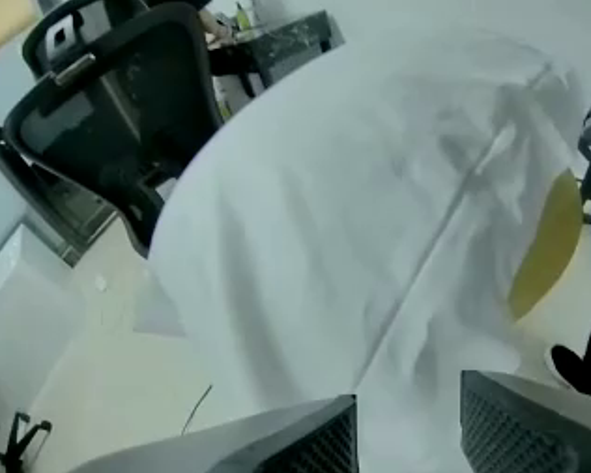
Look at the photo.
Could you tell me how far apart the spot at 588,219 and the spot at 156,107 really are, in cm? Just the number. 155.8
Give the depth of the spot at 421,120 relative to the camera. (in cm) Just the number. 17.3
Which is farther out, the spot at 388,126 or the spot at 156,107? spot at 156,107
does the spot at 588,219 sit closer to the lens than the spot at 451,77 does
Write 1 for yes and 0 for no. 0
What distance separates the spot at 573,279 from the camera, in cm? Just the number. 71.9
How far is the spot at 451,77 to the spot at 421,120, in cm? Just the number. 6.6
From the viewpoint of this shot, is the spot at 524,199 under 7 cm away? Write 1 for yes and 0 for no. 0
